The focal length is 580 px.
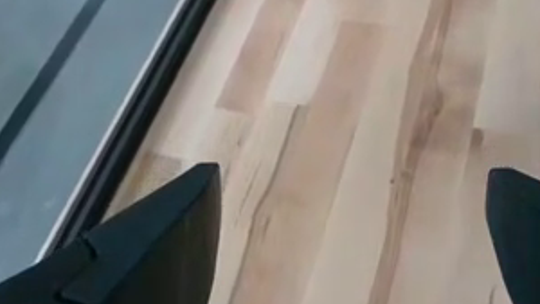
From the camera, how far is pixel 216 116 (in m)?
0.511

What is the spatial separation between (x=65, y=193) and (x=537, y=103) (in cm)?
141.7

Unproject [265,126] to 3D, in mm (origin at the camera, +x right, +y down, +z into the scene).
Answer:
(-3, -22, 491)

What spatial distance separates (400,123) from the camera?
0.455 metres

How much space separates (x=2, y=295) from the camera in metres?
0.065

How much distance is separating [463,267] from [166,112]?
11.22 inches

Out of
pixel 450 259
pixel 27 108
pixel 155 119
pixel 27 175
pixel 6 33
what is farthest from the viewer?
pixel 6 33

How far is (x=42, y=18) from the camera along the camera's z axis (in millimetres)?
2046

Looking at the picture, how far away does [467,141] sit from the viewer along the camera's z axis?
0.430 metres

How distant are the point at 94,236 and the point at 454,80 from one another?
1.386 ft

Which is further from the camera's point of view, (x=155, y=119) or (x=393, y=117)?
(x=155, y=119)

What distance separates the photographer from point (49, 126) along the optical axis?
1769 millimetres

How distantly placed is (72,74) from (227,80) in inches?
57.35

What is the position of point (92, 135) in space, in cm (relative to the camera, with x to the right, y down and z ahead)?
(-50.4, -5.0, 169.7)

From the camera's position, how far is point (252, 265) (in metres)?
0.434

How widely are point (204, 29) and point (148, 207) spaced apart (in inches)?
19.65

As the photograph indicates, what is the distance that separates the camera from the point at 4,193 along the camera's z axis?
1.692m

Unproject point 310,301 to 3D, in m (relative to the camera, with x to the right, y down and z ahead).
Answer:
(0.028, 0.100, 0.408)

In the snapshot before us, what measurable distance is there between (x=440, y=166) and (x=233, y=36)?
0.237 m

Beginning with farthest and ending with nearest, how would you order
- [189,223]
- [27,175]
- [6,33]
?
[6,33], [27,175], [189,223]

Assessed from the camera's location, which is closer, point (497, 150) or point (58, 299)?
point (58, 299)

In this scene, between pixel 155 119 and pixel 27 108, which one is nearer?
pixel 155 119

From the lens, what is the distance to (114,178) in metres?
0.502
